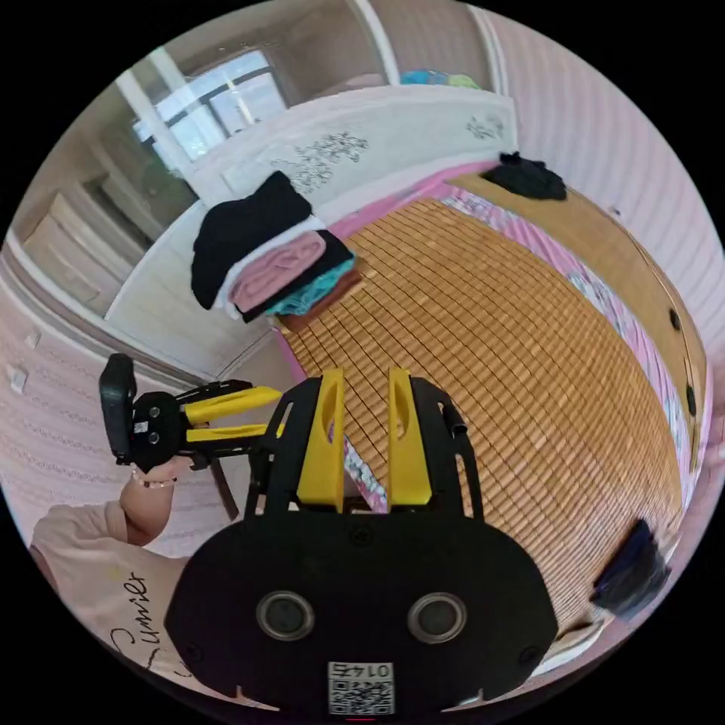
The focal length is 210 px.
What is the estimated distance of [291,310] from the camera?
0.519 meters
